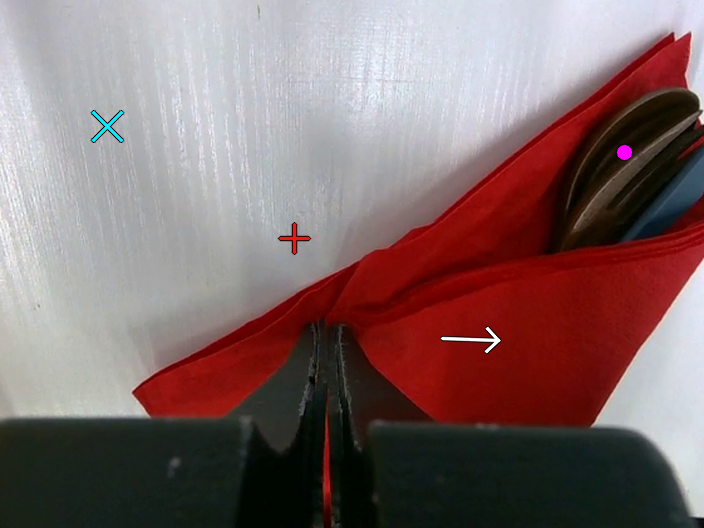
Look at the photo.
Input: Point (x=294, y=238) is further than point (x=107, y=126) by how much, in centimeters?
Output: 2.5
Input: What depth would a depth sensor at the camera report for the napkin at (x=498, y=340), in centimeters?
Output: 15.5
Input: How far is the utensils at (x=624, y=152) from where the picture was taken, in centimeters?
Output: 14.3
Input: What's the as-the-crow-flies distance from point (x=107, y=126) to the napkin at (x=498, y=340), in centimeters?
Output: 12.4
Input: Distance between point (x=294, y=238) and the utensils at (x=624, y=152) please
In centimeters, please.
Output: 9.7
